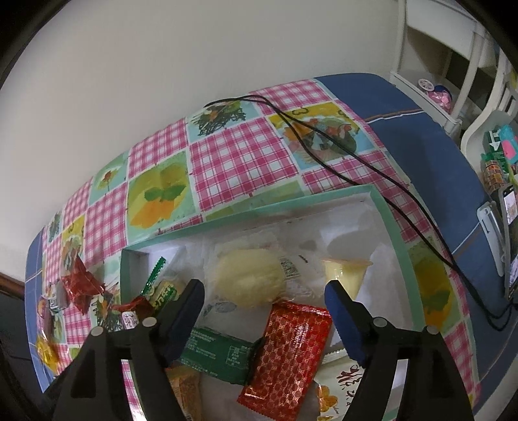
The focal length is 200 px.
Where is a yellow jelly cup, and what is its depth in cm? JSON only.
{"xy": [346, 272], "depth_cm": 14.1}
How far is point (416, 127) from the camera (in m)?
0.231
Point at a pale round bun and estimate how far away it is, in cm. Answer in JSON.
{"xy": [249, 278], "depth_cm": 14.4}
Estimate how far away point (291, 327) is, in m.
0.151
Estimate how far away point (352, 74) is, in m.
0.308
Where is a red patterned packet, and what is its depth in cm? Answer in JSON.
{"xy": [287, 353], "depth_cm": 14.3}
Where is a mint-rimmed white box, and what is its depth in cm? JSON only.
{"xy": [384, 215], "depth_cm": 16.8}
